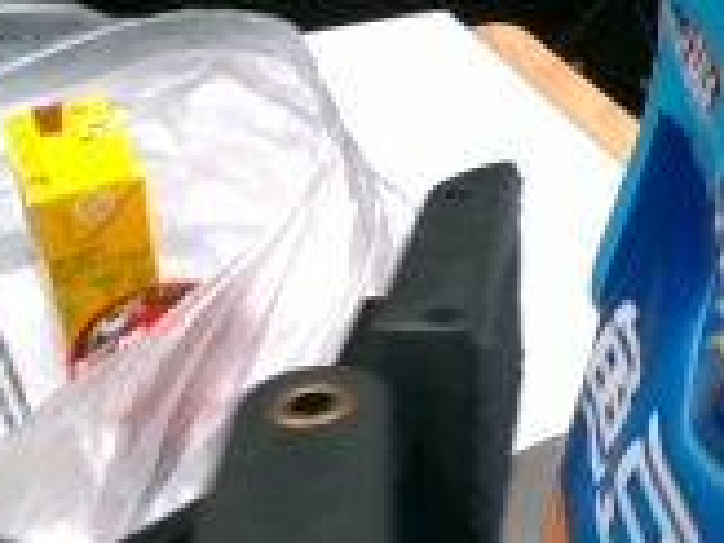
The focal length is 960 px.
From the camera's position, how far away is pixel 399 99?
0.639 metres

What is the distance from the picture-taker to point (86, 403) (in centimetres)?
28.6

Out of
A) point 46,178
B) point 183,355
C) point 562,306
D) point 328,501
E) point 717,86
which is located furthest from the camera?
point 562,306

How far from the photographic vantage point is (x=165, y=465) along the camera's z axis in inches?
11.80

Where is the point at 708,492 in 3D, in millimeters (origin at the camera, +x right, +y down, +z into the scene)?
(71, 46, 193)

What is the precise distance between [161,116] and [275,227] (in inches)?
6.97

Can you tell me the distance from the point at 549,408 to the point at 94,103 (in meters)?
0.236

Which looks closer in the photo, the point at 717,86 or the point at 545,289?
the point at 717,86

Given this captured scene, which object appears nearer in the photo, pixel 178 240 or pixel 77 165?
pixel 77 165

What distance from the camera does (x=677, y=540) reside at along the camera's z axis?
0.665ft

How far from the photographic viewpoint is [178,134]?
0.488 meters

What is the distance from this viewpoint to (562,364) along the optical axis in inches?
18.13

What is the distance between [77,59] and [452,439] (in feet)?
1.362

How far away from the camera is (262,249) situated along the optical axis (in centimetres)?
32.3

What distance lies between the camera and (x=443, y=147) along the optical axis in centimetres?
59.8

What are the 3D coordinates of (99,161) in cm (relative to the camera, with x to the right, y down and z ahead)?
(-9.8, -4.4, 40.1)

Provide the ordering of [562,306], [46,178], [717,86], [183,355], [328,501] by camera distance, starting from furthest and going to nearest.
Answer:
[562,306], [46,178], [183,355], [717,86], [328,501]

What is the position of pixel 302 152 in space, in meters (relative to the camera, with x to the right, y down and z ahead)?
(-0.025, -0.054, 0.449)

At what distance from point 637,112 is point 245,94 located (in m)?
1.336

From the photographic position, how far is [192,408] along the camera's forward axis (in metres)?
0.305

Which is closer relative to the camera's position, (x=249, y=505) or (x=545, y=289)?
(x=249, y=505)

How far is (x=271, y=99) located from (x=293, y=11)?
1.188 meters

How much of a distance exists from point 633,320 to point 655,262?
0.016m
